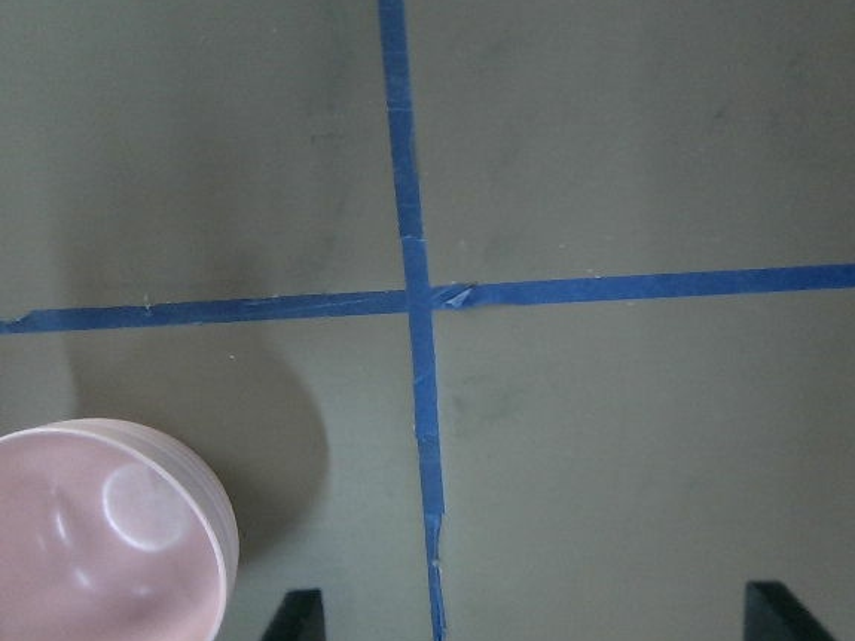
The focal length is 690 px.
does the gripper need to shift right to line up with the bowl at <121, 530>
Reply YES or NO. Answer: NO.
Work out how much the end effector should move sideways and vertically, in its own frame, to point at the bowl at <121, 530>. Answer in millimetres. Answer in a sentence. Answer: Move the gripper 185 mm left and 45 mm down.
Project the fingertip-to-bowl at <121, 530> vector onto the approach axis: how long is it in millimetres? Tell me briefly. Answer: 165 mm from the fingertips.
